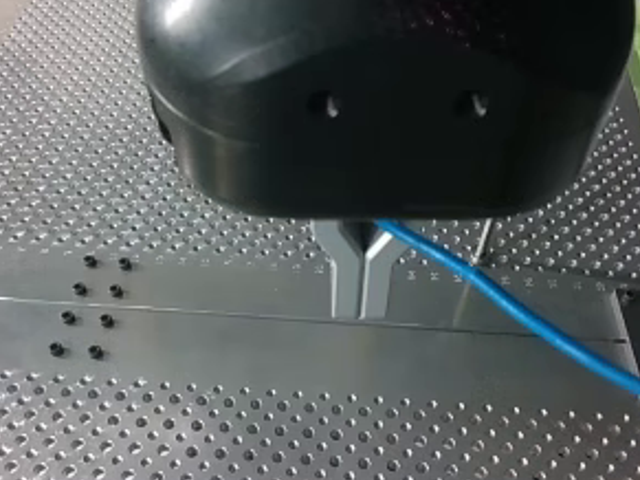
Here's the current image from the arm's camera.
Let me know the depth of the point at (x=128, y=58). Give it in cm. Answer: Around 78.7 cm
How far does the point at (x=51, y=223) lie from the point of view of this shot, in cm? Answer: Around 60.4 cm
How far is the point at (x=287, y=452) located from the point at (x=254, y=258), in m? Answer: Around 0.183 m
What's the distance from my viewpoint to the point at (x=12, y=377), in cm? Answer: Around 49.5 cm
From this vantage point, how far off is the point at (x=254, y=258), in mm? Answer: Around 583 mm
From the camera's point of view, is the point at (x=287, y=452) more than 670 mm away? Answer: No
